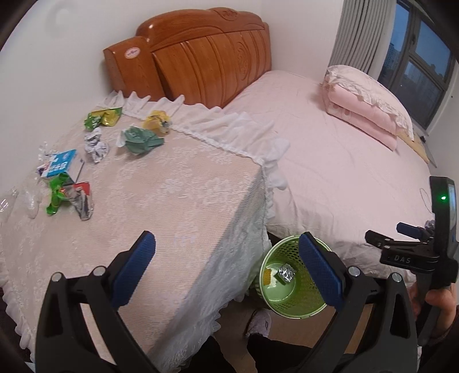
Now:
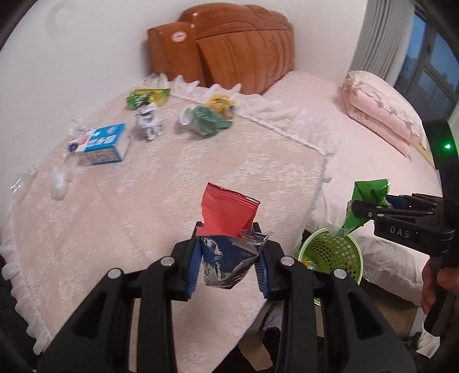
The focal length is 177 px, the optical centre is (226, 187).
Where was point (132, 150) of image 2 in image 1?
[83, 173]
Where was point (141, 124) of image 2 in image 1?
[87, 149]
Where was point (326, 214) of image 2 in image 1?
[296, 219]
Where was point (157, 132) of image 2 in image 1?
[103, 155]
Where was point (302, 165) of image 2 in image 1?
[229, 178]
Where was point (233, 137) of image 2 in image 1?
[163, 154]
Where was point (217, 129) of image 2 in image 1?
[148, 148]
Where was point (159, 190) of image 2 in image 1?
[96, 211]
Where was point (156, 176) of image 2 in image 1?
[95, 197]
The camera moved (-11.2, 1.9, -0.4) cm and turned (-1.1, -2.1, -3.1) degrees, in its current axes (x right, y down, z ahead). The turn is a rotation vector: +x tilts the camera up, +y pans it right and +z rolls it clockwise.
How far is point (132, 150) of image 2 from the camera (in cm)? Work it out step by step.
In image 1: (83, 173)
Lens distortion: too large to triangulate
Depth ~ 29.9 cm
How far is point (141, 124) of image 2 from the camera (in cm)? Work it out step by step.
In image 1: (87, 149)
Lens distortion: too large to triangulate
Depth ~ 28.3 cm
